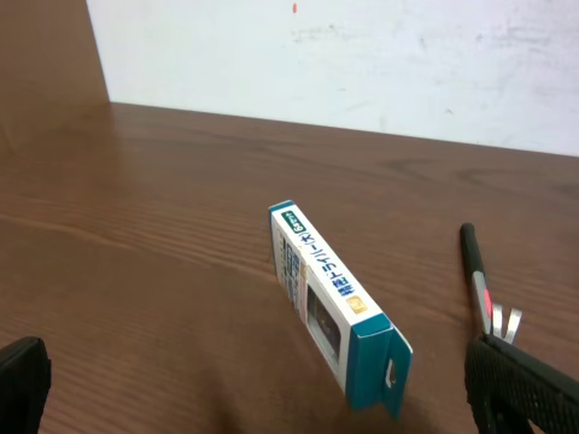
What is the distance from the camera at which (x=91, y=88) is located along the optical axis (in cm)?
66.8

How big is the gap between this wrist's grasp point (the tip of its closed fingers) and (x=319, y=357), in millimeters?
201

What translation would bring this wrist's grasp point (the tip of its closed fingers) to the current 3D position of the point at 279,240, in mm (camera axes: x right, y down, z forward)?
(-3, -16, 203)

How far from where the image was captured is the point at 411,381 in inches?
10.58

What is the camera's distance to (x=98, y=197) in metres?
0.450

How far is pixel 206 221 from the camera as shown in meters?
0.415

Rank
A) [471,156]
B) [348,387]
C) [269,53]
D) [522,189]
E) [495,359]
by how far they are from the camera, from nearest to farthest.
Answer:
[495,359] < [348,387] < [522,189] < [471,156] < [269,53]

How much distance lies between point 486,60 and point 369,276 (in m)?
0.354

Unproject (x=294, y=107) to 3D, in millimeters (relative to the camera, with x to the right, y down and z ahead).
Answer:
(8, -174, 625)

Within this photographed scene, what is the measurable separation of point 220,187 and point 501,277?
309 mm

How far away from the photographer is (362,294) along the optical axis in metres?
0.228

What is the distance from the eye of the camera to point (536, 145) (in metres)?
0.557

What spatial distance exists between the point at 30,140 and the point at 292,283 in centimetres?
50.2

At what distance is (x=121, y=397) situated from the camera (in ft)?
0.830

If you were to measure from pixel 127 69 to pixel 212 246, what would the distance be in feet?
1.498

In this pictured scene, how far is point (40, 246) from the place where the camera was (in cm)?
37.6

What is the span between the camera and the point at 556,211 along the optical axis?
1.447ft

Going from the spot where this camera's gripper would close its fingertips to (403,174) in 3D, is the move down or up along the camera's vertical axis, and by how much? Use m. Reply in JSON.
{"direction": "up", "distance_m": 0.088}

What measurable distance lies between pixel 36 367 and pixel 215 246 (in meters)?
0.301

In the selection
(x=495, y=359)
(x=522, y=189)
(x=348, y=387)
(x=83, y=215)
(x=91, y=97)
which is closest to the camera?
(x=495, y=359)

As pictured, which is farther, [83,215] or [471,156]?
[471,156]

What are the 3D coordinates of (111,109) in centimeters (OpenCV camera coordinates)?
(-31.8, -19.3, 68.4)

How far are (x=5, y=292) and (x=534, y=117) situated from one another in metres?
0.644

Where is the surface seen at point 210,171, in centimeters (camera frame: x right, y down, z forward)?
(-10.3, -5.8, 50.3)

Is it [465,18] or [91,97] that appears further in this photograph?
[91,97]

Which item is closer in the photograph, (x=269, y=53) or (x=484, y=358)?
(x=484, y=358)

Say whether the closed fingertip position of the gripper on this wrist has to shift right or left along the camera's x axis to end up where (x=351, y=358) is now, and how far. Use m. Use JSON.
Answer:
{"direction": "right", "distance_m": 0.040}
